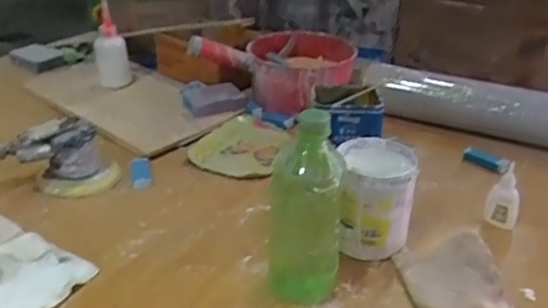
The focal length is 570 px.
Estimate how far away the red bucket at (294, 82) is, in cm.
106.0
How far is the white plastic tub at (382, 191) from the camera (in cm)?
70.3
